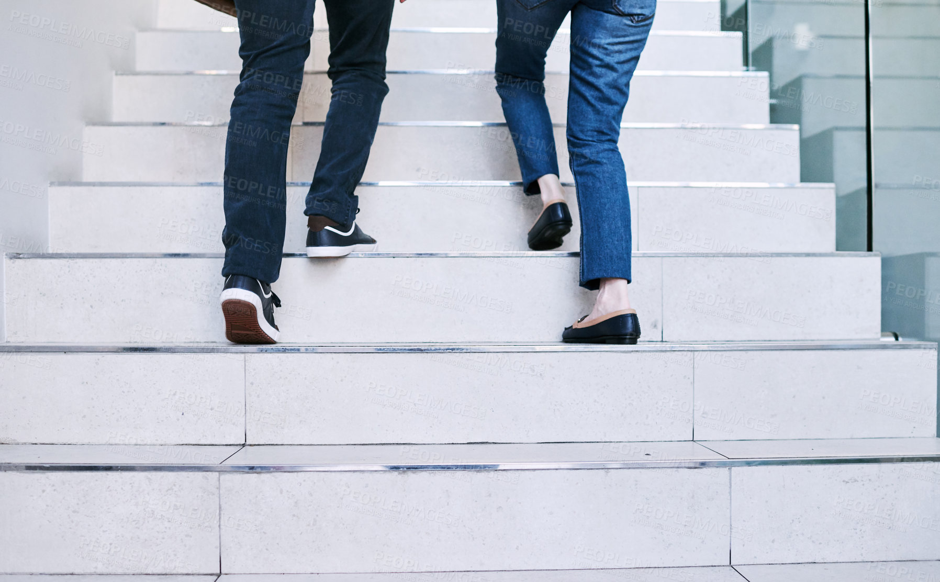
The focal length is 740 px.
The distance between the lens and the concrete step located at (455, 216) is 1.82m.
The black sneaker located at (338, 241) appears at a camera distance of 1.58m.
The z-distance from the camera to the white sneaker sole located at (336, 250) is 1.57m.
Along the camera's viewing axis, the spot at (562, 324) is 1.61m out.
From the camera's viewpoint, the farther of the black loafer located at (605, 329) and the spot at (902, 74) is the spot at (902, 74).
The range from the camera to the spot at (76, 197) is 1.76m.
